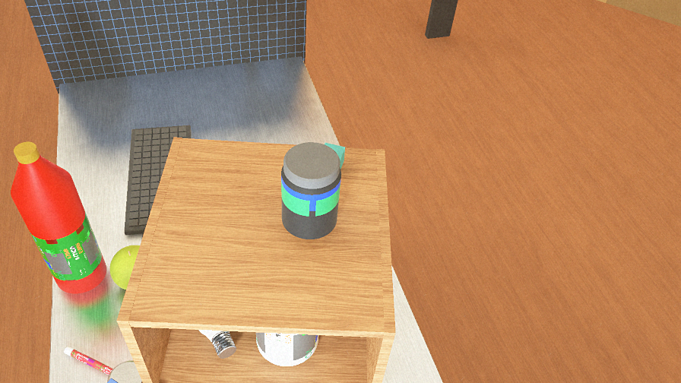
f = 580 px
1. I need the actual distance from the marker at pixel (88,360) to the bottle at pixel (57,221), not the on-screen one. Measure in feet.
0.8 ft or so.
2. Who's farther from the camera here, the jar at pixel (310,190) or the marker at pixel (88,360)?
Looks like the marker.
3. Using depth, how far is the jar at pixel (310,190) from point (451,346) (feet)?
My estimate is 4.2 ft.
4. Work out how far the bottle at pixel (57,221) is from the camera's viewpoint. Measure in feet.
The camera is 2.9 ft from the bottle at pixel (57,221).
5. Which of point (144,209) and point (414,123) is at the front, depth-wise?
It looks like point (144,209) is nearer.
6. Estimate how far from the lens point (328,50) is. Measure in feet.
That's 9.1 ft.
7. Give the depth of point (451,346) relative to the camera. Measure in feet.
Its depth is about 5.7 ft.
